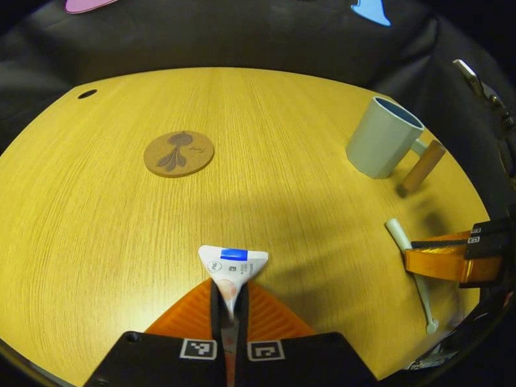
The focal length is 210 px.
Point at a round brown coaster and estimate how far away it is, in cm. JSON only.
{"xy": [179, 153], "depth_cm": 21.6}
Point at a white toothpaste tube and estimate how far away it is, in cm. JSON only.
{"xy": [233, 265], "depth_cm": 13.7}
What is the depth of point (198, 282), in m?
0.140
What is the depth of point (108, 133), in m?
0.247
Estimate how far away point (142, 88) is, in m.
0.359
